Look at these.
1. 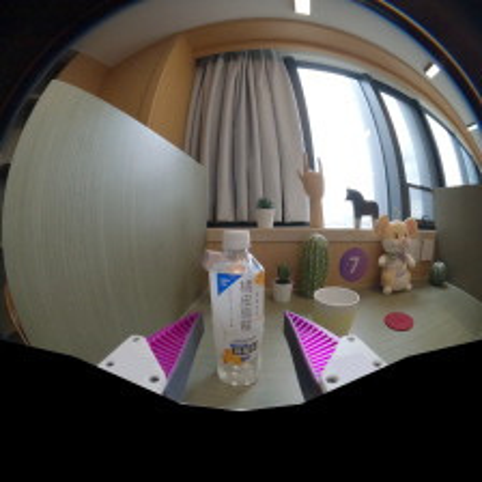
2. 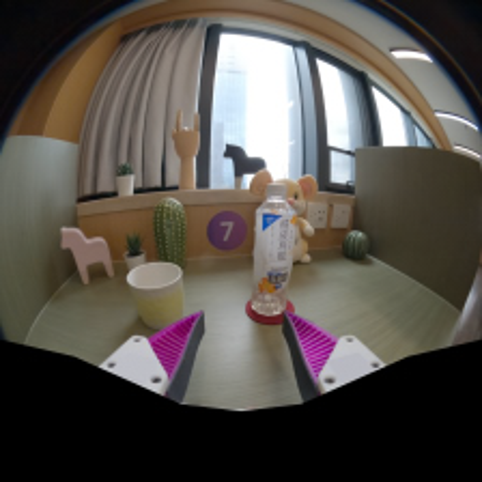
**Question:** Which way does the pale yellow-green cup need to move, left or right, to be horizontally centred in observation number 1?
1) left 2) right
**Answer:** 1) left

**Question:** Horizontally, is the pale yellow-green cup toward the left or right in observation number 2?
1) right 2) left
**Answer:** 2) left

